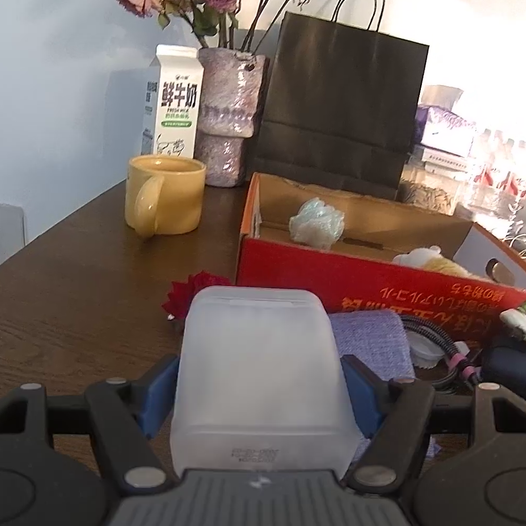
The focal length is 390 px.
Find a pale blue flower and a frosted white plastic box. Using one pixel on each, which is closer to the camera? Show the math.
Pale blue flower: at (316, 223), depth ≈ 46.0 cm
Frosted white plastic box: at (258, 378), depth ≈ 11.6 cm
Compare the depths: 11.6 < 46.0
Closer to the camera: frosted white plastic box
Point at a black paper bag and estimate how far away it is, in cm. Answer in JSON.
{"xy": [342, 110], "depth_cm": 61.5}
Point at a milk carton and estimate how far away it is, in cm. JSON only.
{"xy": [174, 104], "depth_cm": 57.2}
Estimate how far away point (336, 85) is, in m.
0.60
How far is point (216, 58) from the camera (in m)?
0.58
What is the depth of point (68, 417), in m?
0.09
